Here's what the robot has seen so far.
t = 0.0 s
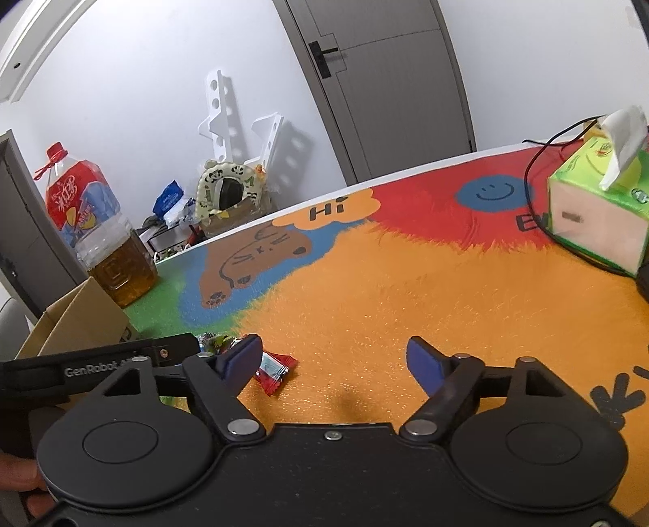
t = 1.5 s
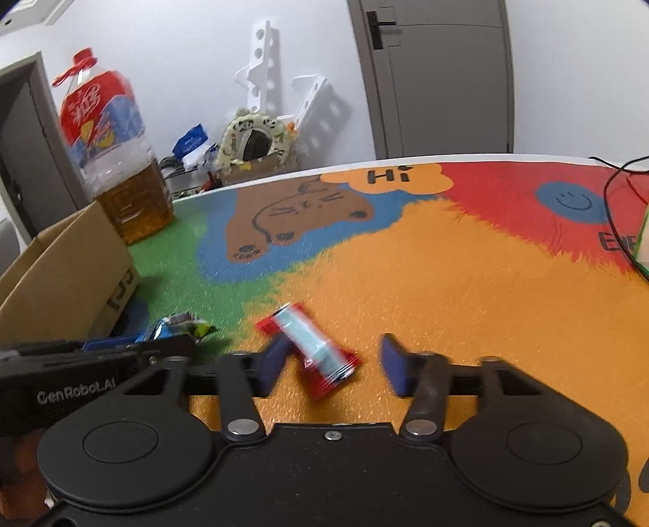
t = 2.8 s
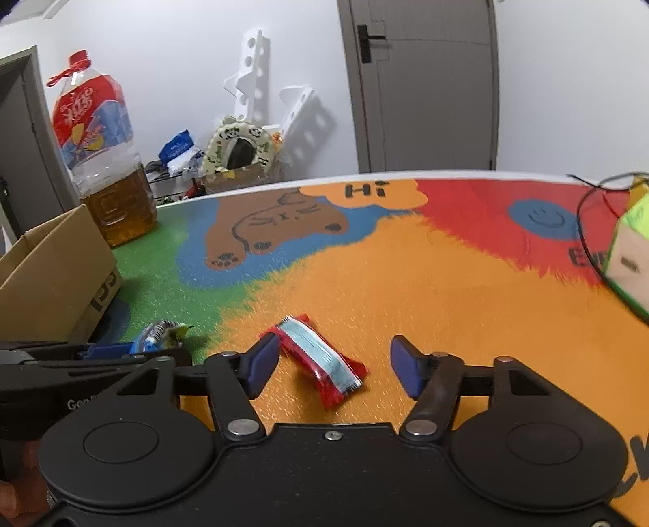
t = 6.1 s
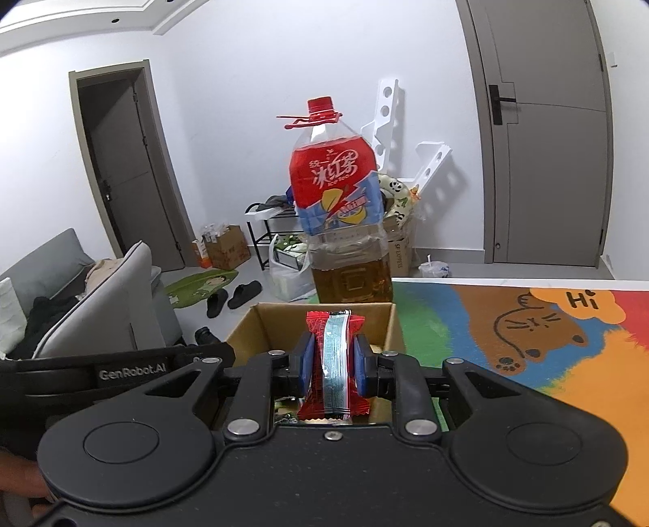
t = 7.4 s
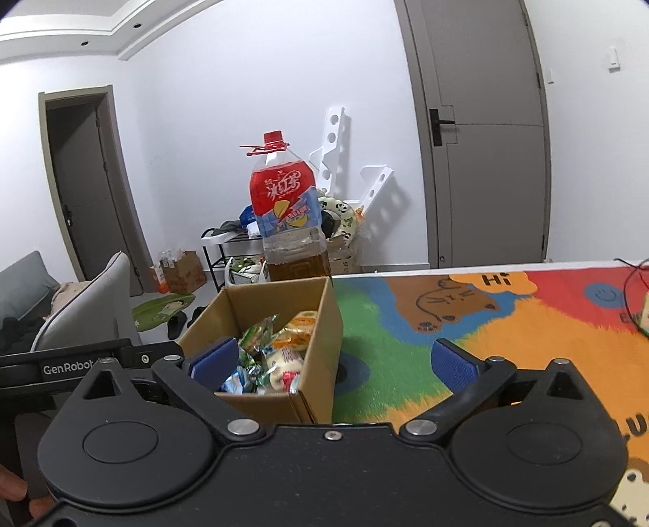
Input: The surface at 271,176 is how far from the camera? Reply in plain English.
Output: 43.1 cm or so.
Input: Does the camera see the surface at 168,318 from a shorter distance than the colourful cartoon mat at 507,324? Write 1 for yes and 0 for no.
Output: 0
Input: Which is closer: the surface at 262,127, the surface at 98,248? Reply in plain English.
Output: the surface at 262,127
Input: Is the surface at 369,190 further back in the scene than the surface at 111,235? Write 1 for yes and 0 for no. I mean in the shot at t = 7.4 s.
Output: 0
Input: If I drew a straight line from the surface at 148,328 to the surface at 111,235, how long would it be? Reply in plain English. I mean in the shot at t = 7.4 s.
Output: About 110.7 cm.
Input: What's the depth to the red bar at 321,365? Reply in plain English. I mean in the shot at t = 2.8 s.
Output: It's about 14.9 cm away.
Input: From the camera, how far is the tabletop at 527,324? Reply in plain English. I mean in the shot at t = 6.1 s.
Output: Close to 32.9 cm.
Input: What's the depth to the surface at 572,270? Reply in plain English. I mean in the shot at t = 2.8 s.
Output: Close to 20.0 cm.
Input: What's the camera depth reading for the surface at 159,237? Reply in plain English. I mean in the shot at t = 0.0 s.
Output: Roughly 205.3 cm from the viewpoint.
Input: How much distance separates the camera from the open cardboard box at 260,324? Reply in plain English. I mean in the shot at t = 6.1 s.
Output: 32.0 cm, roughly.
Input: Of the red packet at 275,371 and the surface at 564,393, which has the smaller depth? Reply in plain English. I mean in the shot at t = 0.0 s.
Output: The surface at 564,393 is nearer the lens.
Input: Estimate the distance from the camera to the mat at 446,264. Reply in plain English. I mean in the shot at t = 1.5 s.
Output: Depth: 21.0 cm.
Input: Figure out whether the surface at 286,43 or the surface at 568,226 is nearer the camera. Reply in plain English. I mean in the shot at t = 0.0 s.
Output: The surface at 568,226 is nearer.
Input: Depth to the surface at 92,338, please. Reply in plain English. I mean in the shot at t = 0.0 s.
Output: 23.8 cm.
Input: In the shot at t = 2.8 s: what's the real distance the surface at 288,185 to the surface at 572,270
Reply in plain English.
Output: roughly 36.3 cm
